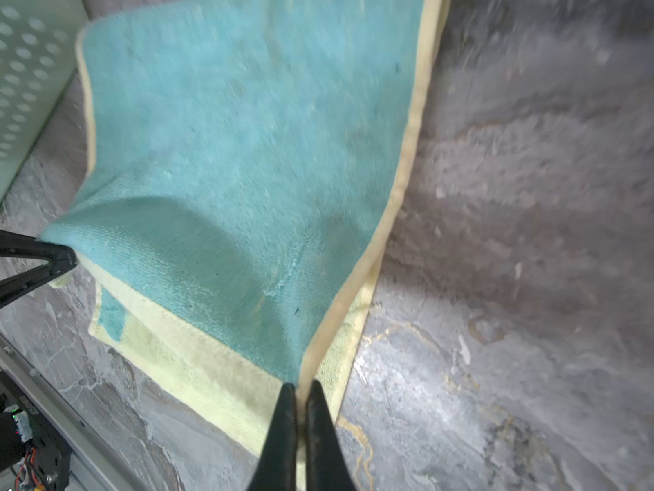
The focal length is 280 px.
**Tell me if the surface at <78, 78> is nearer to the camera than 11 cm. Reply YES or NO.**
NO.

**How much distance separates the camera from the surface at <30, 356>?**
Around 32 cm.

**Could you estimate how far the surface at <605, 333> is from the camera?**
Estimated at 12 cm.

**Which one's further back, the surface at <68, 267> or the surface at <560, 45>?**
The surface at <68, 267> lies farther out.

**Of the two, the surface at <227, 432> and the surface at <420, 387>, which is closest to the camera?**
Should be the surface at <420, 387>.

